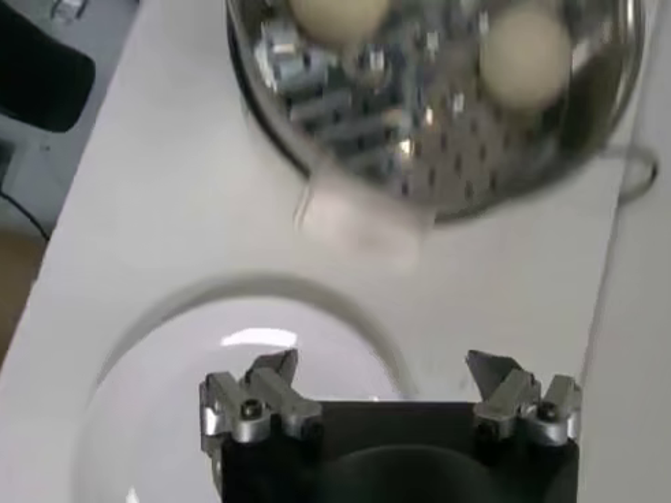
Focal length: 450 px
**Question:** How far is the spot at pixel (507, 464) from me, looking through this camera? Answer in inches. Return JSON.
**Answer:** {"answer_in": 5}

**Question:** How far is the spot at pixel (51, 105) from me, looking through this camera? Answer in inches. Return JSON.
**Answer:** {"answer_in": 34}

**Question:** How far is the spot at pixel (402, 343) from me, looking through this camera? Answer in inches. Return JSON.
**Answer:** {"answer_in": 19}

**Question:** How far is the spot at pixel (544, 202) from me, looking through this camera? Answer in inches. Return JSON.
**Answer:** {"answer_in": 21}

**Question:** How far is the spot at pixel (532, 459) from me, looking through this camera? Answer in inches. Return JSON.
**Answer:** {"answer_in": 5}

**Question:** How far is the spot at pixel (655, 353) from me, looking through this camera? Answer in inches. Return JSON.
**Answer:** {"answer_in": 20}

